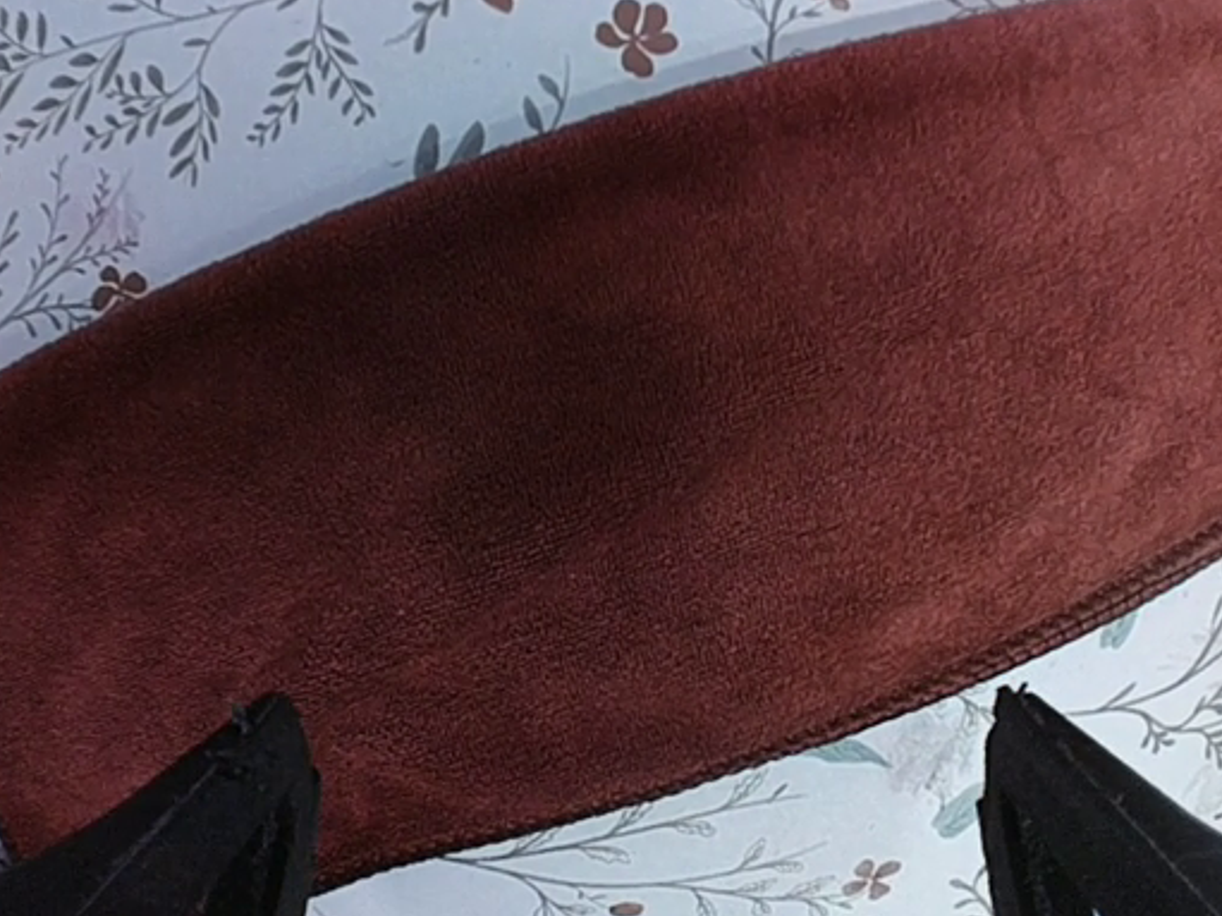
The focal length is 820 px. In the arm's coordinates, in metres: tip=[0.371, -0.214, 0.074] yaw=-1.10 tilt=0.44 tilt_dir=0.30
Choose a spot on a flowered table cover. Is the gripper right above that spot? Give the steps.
Flowered table cover: at (247, 3)
Spot straight below the gripper: (623, 592)
Error right in the image ≈ -0.083 m
Error up in the image ≈ 0.125 m
Image right, in the arm's axes = (cos(yaw), sin(yaw)) = (cos(-1.10), sin(-1.10)) = (0.454, -0.891)
Image up, in the arm's axes = (-sin(yaw), cos(yaw)) = (0.891, 0.454)
Move = error right · image right + error up · image up = -0.083 · (0.454, -0.891) + 0.125 · (0.891, 0.454) = (0.074, 0.131) m
Target = tip + move = (0.371, -0.214) + (0.074, 0.131) = (0.445, -0.083) m
Length of the move = √(0.074² + 0.131²) = 0.150 m
Lined up (within 0.02 m)? 0.150 ≥ 0.02, so no
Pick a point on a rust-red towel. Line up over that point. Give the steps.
Rust-red towel: at (630, 458)
Spot straight below the gripper: (623, 592)
Error right in the image ≈ 0.002 m
Error up in the image ≈ 0.027 m
Image right, in the arm's axes = (cos(yaw), sin(yaw)) = (cos(-1.10), sin(-1.10)) = (0.454, -0.891)
Image up, in the arm's axes = (-sin(yaw), cos(yaw)) = (0.891, 0.454)
Move = error right · image right + error up · image up = 0.002 · (0.454, -0.891) + 0.027 · (0.891, 0.454) = (0.025, 0.010) m
Target = tip + move = (0.371, -0.214) + (0.025, 0.010) = (0.396, -0.204) m
Length of the move = √(0.025² + 0.010²) = 0.027 m
Lined up already (within 0.02 m)? 0.027 ≥ 0.02, so no
